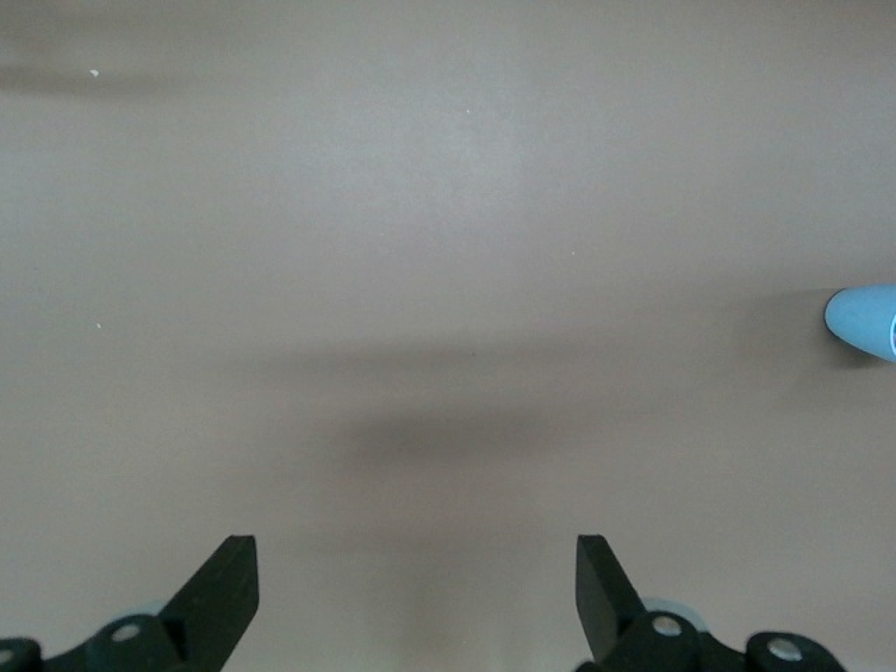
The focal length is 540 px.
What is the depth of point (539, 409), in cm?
58.5
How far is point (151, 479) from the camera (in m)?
0.596
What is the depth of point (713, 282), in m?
0.559
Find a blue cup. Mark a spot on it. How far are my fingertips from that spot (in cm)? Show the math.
Where the fingertips would meet: at (418, 547), depth ≈ 16.4 cm
Blue cup: at (860, 314), depth ≈ 51.5 cm
Ahead = object depth − fingertip depth = 51.5 − 16.4 = 35.1 cm
Right of the fingertips ≈ 40.1 cm
Down from the fingertips ≈ -8.9 cm
Total distance = √(ahead² + right² + down²) = √(35.1² + 40.1² + (-8.9)²) = 54.0 cm
